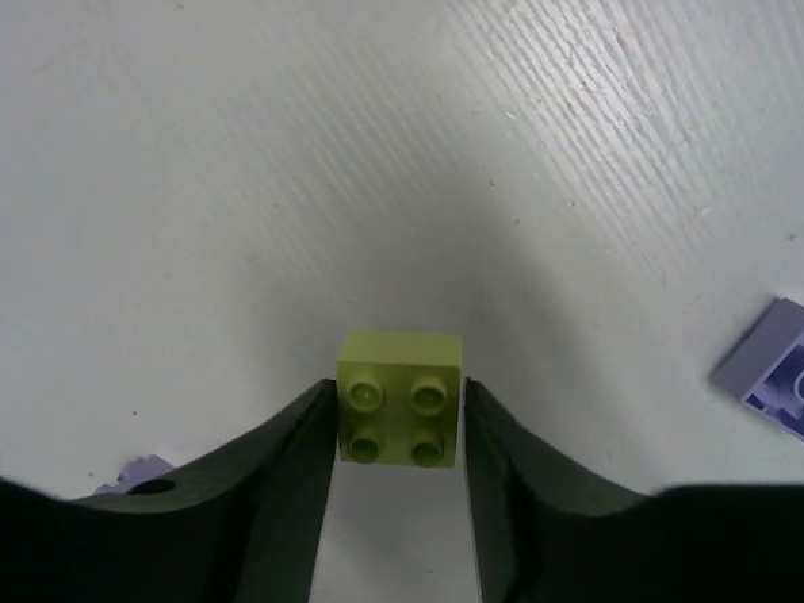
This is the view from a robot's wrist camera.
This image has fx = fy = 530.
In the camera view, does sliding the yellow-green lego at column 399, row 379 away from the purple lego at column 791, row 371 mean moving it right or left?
left
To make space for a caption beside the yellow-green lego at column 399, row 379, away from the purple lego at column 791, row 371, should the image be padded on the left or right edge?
left
